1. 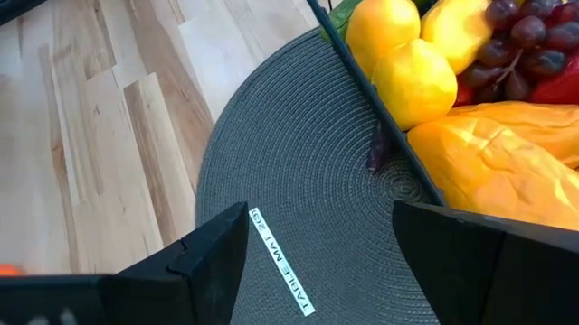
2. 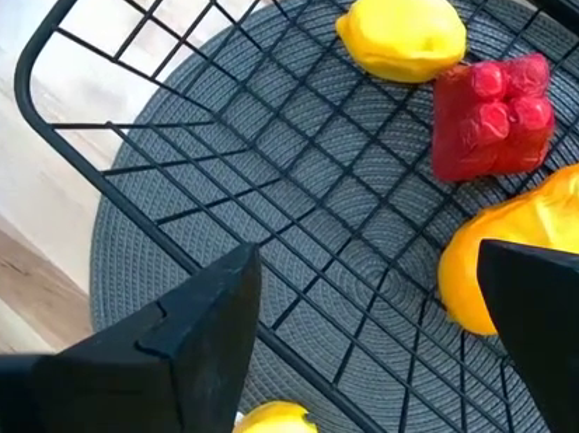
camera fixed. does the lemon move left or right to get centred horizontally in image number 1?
left
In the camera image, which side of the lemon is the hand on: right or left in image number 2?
left
